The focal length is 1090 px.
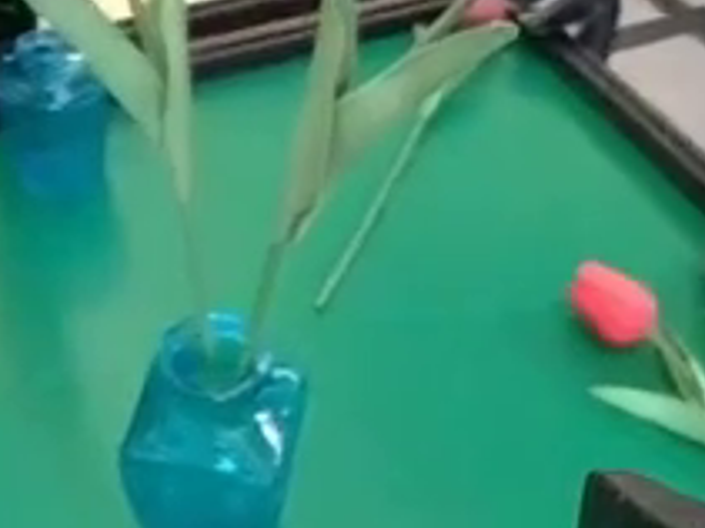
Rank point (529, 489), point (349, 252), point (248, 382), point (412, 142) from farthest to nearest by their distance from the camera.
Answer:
point (412, 142) → point (349, 252) → point (529, 489) → point (248, 382)

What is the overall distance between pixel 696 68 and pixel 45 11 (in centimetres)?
214.5

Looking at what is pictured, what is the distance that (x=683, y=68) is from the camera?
7.667 feet

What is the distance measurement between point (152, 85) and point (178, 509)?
0.171 meters

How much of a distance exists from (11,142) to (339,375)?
9.76 inches

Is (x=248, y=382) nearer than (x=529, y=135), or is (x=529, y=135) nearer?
(x=248, y=382)

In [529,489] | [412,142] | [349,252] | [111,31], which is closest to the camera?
[111,31]

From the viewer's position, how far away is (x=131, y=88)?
375 millimetres

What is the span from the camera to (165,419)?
0.430 m

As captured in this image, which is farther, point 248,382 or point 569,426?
point 569,426

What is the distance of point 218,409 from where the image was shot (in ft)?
1.398

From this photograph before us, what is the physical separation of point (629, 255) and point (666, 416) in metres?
0.127

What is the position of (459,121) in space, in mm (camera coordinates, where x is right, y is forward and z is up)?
(67, 756, 93)

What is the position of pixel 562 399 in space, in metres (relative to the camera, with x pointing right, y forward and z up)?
(0.106, 0.588, -0.071)

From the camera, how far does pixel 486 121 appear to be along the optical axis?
2.487 ft

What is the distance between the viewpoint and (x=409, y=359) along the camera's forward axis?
23.59 inches

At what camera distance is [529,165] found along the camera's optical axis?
728 mm

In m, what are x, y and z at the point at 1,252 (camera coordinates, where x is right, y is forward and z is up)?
(-0.211, 0.637, 0.008)

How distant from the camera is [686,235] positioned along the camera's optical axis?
27.09 inches

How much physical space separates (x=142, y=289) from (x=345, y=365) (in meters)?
0.127

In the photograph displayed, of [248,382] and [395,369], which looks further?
[395,369]

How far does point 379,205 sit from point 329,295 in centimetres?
8.4

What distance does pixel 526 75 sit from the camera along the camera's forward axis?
2.634 ft
